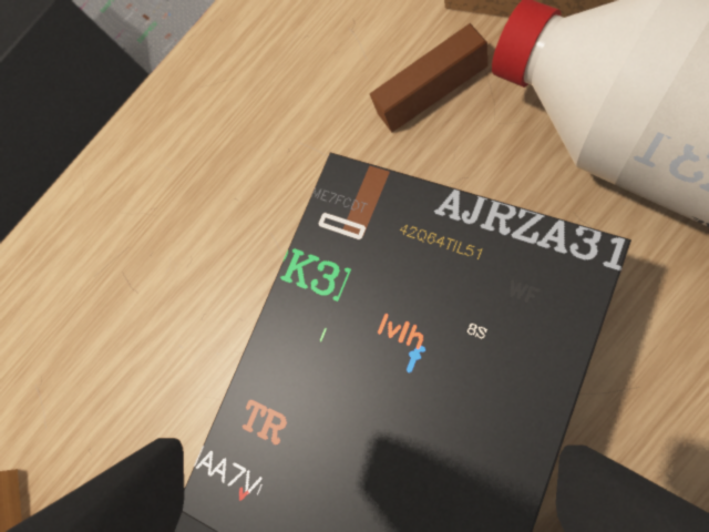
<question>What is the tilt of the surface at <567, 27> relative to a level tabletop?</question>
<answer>around 36°</answer>
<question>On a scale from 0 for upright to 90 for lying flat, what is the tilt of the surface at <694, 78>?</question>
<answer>around 70°</answer>
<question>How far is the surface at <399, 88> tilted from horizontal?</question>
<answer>around 0°</answer>
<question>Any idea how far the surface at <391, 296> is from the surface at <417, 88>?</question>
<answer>around 10.1 cm</answer>
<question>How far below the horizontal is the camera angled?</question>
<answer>around 70°</answer>
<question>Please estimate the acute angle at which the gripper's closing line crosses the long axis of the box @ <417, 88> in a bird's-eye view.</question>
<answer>around 33°</answer>
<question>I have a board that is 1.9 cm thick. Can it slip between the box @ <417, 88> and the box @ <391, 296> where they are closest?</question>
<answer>yes</answer>
